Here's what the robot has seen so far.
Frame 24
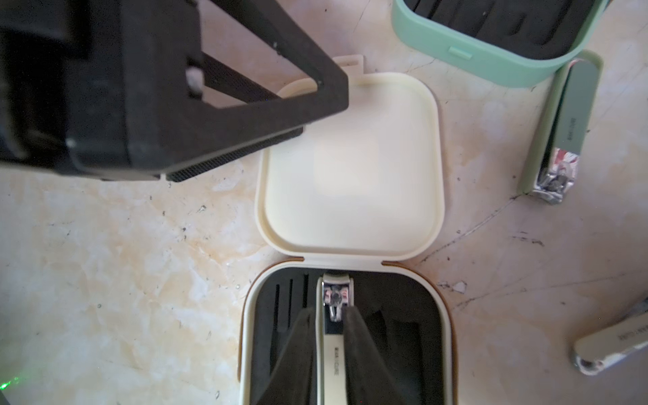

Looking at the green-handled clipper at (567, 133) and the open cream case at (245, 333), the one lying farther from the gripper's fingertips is the green-handled clipper.
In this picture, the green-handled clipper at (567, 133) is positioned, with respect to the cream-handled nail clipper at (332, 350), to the right.
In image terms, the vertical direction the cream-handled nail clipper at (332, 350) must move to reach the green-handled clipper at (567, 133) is up.
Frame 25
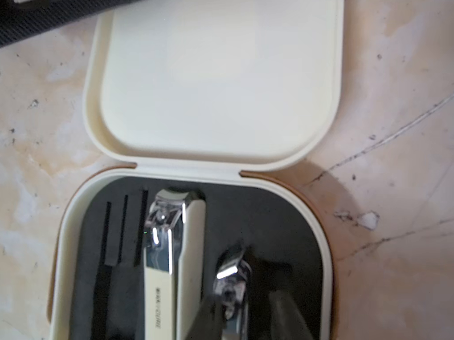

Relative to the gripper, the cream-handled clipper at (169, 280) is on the left.
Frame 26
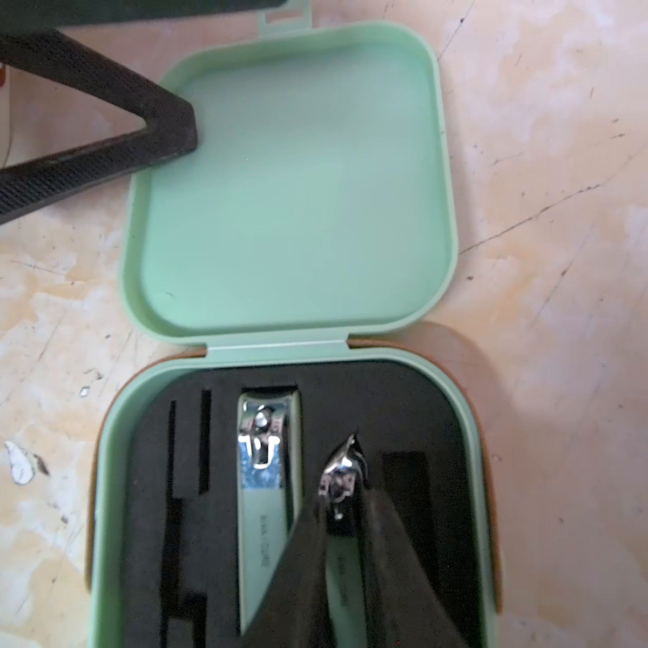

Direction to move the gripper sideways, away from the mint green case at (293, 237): right.
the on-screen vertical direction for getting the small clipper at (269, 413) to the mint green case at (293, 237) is up
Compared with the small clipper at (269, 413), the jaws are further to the right in the image.
